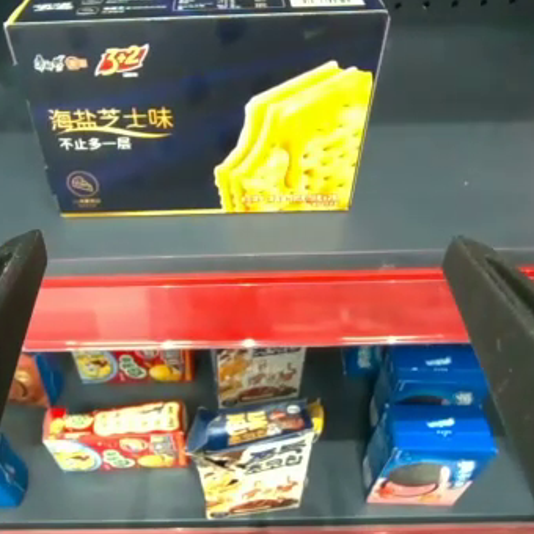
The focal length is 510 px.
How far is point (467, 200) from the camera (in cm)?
28.3
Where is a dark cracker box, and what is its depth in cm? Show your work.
Pixel: (212, 107)
Endpoints: (29, 103), (371, 103)
Span in pixels = 371 - 29 = 342 px
Physical span ~ 15.7 cm
Distance = focal length * physical span / span in pixels = 510 * 15.7 / 342 = 23.4 cm
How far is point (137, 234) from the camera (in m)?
0.27
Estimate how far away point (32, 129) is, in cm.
34.4
